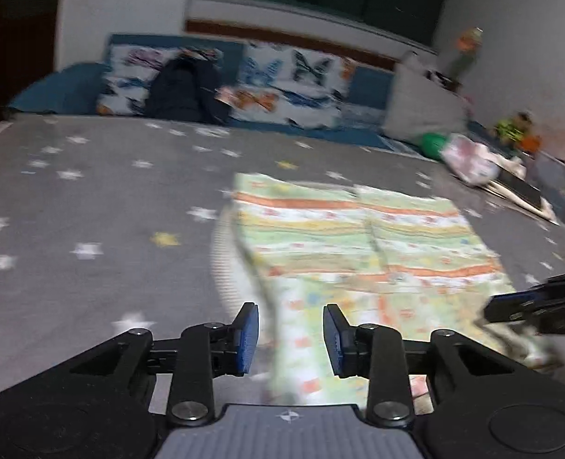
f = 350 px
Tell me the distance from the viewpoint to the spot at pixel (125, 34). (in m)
approximately 1.53 m
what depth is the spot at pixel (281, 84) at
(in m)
approximately 1.72 m
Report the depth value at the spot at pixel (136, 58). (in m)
approximately 1.51 m
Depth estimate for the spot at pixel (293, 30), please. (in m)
approximately 2.23 m
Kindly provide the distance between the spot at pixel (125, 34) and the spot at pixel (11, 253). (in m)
approximately 1.79 m
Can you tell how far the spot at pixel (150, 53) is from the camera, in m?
approximately 1.53 m
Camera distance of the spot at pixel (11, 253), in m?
approximately 0.25 m
